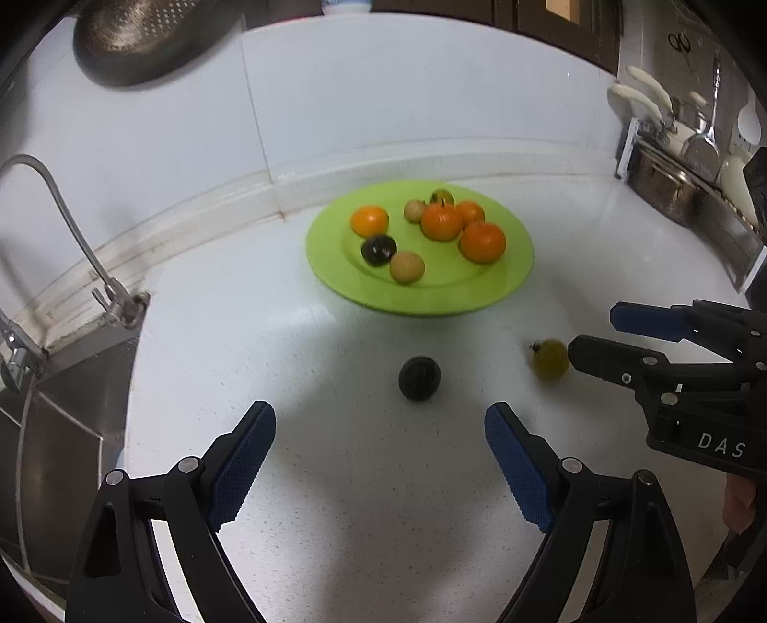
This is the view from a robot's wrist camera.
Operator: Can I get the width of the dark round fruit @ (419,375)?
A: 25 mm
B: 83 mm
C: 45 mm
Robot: A
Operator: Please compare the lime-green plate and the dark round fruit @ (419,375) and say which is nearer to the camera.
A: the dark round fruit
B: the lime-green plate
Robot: A
